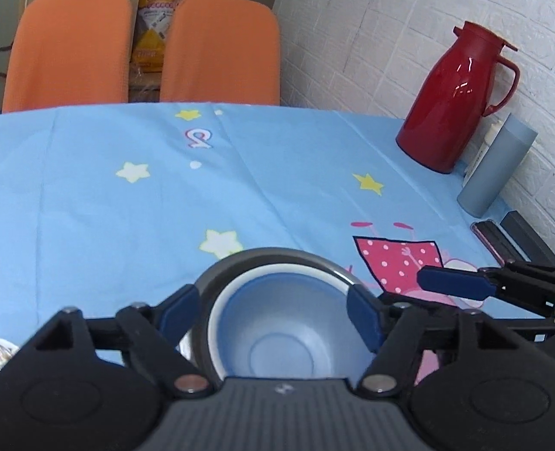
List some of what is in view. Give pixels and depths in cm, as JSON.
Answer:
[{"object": "grey cylinder", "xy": [496, 167], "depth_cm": 40.8}, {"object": "white bowl", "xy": [219, 313], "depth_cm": 18.2}, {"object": "red thermos", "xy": [452, 98], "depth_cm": 46.8}, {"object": "translucent blue bowl", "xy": [285, 335], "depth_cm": 23.4}, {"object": "metal bowl", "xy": [233, 262], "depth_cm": 21.5}]

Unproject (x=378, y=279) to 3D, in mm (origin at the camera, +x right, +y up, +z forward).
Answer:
(99, -54, 302)

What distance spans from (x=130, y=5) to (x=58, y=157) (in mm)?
585

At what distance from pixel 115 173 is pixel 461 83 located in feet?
1.790

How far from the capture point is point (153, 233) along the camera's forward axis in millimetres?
269

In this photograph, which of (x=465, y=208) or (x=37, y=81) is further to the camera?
(x=37, y=81)

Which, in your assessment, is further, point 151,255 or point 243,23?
point 243,23

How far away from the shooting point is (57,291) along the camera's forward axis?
0.647 ft

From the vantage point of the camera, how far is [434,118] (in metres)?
0.502

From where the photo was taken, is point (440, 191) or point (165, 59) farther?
point (165, 59)

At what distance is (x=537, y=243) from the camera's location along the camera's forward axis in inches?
16.21

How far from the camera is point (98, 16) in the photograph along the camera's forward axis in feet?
1.910

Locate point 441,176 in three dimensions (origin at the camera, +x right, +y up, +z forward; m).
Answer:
(0.304, 0.089, 0.535)

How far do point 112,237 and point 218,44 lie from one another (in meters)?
0.757

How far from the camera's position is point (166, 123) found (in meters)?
0.403

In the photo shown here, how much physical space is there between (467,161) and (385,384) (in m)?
0.652

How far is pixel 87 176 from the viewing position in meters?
0.292

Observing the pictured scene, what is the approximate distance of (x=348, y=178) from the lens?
0.428 m
